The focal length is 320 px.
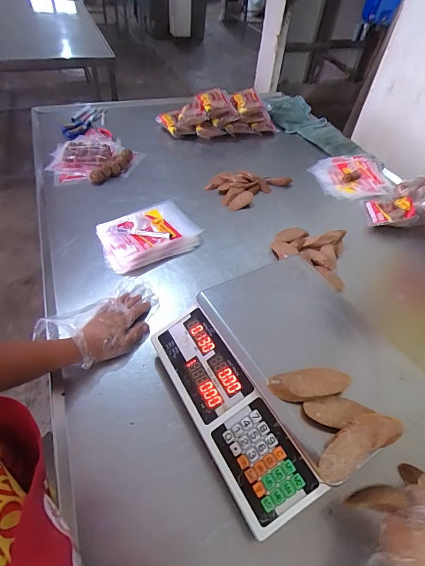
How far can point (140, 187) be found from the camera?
2.924ft

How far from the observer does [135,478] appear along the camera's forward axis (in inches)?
17.55

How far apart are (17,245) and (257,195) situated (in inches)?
58.47

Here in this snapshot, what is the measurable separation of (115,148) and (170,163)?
0.179 m

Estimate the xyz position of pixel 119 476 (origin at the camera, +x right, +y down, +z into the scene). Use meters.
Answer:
(-0.130, 0.273, 0.446)

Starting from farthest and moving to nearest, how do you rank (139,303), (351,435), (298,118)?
(298,118) > (139,303) > (351,435)

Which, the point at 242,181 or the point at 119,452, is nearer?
the point at 119,452

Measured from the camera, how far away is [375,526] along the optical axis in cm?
42.1

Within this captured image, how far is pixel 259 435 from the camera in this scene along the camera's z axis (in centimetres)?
42.8

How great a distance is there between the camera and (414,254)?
85.7 centimetres

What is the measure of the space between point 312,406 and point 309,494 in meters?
0.102

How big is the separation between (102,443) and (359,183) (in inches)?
40.01

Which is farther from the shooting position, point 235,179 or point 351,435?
point 235,179

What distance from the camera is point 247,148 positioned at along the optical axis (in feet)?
3.818

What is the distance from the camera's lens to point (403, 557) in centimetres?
30.9

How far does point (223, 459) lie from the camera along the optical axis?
43.1 centimetres

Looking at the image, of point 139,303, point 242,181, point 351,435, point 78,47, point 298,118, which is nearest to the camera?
point 351,435

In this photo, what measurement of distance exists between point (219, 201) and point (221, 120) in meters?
0.402

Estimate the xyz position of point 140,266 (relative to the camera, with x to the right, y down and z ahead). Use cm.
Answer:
(-15.9, -3.7, 69.9)

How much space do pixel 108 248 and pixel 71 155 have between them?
37.9 centimetres

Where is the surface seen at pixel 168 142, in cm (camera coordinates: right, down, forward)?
(-15.7, -50.2, 113.7)

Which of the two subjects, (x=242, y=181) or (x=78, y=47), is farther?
(x=78, y=47)

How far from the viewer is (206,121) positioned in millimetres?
1095
